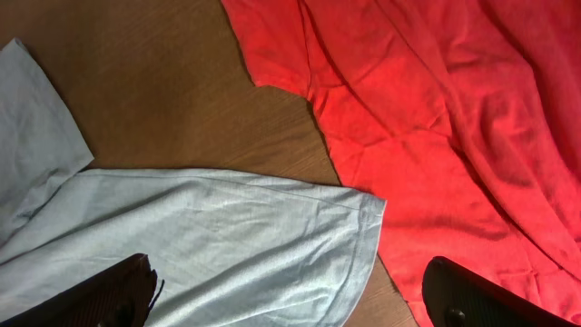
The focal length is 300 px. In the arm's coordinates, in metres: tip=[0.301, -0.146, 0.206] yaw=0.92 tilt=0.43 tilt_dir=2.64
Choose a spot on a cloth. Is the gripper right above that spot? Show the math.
Cloth: pixel (438, 80)
Going straight down, the gripper lands at: (302, 195)
Offset right in the picture: about 0.132 m
Offset up in the picture: about 0.116 m
Picture right, in the arm's axes = (cos(yaw), sin(yaw)) = (cos(0.92), sin(0.92)) = (0.606, 0.796)
Picture up, in the arm's axes = (-sin(yaw), cos(yaw)) = (-0.796, 0.606)
Move = offset right * picture right + offset up * picture up = 0.132 * (0.606, 0.796) + 0.116 * (-0.796, 0.606) = (-0.012, 0.175) m
New position = tip + move = (0.301, -0.146) + (-0.012, 0.175) = (0.289, 0.029) m
Length of the move = sqrt((-0.012)^2 + 0.175^2) = 0.175 m
Lined up (within 0.02 m)? 0.175 >= 0.02, so no
